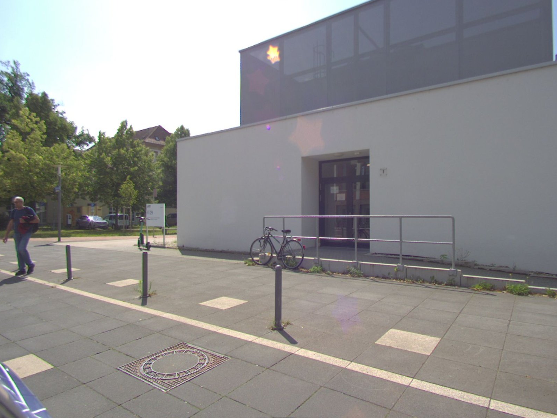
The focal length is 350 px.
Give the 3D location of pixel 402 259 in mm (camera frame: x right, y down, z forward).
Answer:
(3048, 1200, 8443)

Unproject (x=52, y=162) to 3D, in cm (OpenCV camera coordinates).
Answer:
(-1699, -337, 2652)

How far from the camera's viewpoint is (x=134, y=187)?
31746mm

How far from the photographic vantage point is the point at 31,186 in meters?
26.3

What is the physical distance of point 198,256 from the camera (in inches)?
463

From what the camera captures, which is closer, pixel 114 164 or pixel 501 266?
pixel 501 266

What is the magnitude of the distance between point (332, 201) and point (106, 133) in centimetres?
2545

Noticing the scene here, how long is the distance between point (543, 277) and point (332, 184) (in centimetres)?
613

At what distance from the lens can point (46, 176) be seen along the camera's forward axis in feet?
85.3

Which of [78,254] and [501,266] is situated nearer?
[501,266]

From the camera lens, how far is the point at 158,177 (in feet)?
105

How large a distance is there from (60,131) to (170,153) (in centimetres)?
1627

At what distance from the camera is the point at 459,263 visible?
25.3ft

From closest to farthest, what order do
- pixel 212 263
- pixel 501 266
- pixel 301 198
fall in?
pixel 501 266 < pixel 212 263 < pixel 301 198

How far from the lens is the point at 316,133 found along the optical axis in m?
10.6

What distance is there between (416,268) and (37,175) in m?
29.0

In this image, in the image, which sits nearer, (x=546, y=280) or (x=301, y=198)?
(x=546, y=280)

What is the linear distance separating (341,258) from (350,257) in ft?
1.00

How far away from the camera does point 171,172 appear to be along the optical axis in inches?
2008

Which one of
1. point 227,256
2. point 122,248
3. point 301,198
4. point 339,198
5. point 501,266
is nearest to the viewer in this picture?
point 501,266

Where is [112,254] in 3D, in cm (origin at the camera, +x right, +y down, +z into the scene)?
(-609, 160, 1290)

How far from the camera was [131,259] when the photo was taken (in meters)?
11.4

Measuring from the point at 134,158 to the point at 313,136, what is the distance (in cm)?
2575
